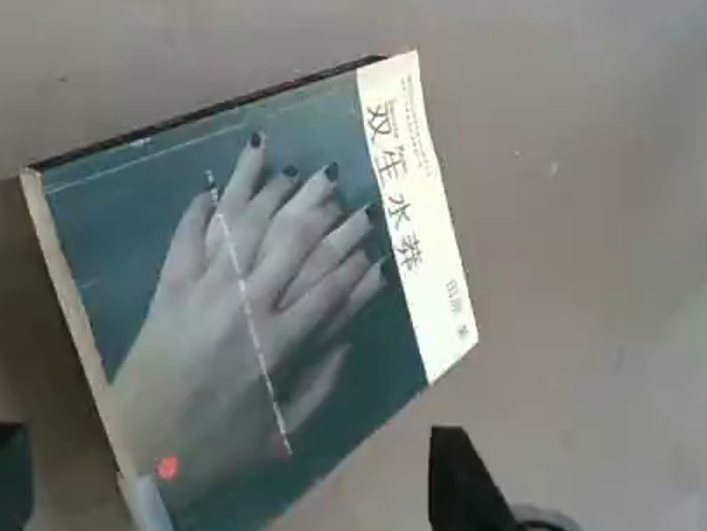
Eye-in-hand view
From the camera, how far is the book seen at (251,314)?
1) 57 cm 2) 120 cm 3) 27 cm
3
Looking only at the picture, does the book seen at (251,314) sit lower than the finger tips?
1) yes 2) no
2
